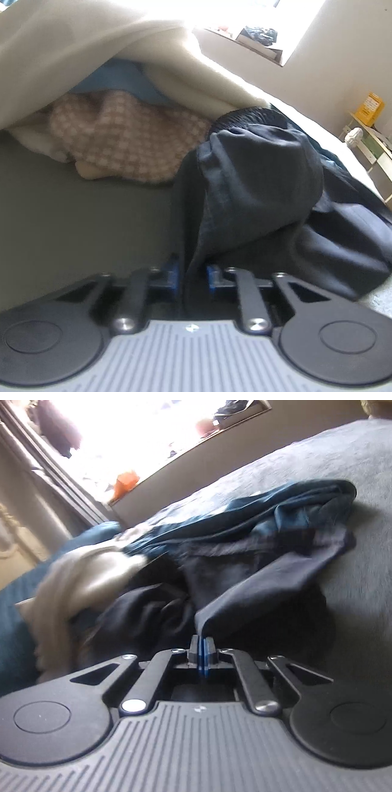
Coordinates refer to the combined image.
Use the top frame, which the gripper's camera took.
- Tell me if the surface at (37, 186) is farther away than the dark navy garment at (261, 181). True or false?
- true
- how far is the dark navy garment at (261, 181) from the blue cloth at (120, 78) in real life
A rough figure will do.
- 176 mm
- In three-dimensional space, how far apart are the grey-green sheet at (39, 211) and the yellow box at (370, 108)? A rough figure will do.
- 2039 mm
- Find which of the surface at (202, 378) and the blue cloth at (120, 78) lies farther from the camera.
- the blue cloth at (120, 78)
